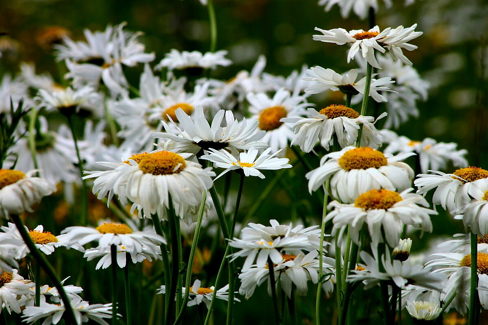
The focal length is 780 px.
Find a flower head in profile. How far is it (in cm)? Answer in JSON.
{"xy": [360, 173], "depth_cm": 39.4}
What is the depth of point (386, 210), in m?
0.378
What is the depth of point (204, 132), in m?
0.445
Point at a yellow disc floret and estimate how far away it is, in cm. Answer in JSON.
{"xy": [362, 159], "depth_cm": 39.9}
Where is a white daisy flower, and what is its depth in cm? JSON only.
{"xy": [211, 132], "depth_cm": 44.7}
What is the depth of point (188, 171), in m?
0.401
